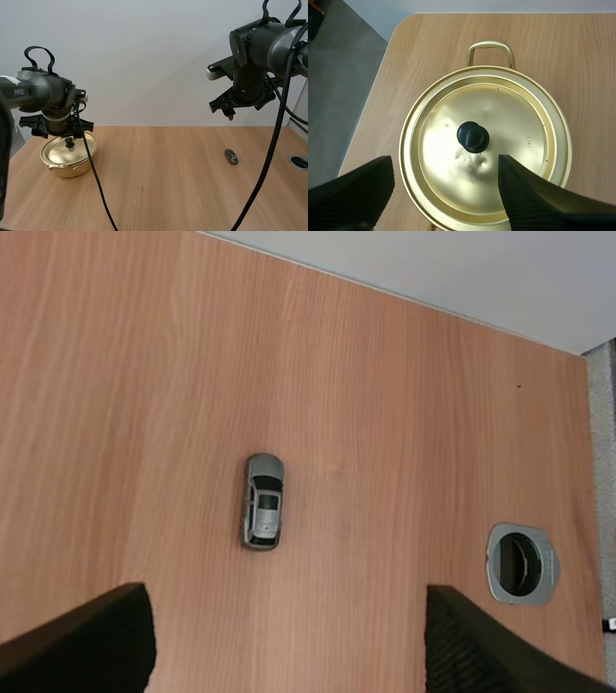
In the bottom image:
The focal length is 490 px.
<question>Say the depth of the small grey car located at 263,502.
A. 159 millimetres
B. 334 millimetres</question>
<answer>B.</answer>
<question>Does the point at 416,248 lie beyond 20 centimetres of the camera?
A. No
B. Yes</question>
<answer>B.</answer>
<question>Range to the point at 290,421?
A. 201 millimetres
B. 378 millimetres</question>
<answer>B.</answer>
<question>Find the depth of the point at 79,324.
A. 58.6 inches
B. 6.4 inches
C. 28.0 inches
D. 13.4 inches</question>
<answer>D.</answer>
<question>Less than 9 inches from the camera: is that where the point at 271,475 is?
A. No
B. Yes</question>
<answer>A.</answer>
